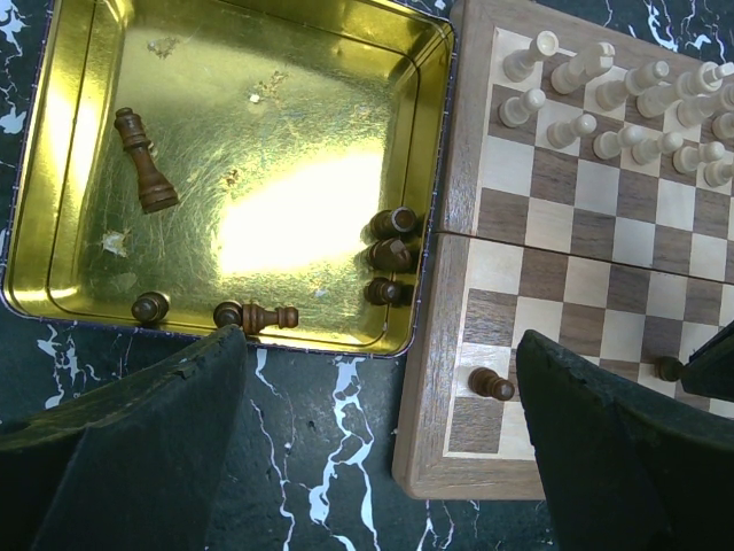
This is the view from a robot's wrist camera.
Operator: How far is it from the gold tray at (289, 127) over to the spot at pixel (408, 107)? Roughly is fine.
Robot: 7 centimeters.
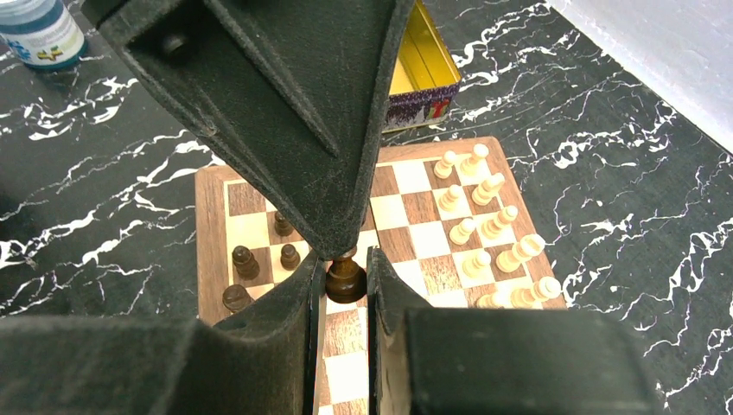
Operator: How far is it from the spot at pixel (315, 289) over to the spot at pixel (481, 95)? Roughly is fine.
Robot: 39 centimeters.
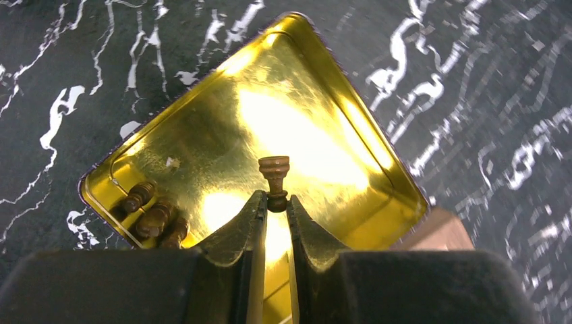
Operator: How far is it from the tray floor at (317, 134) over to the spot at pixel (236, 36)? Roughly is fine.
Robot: 10 centimeters.
